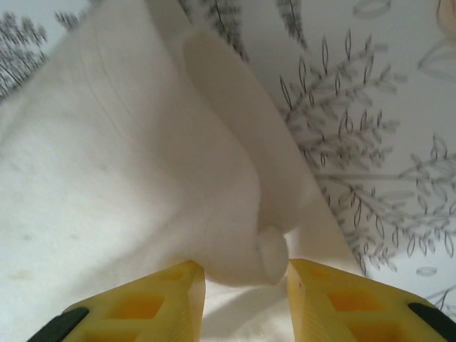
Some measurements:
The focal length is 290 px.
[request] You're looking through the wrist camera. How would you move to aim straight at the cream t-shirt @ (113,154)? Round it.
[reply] Left 4 cm, up 4 cm
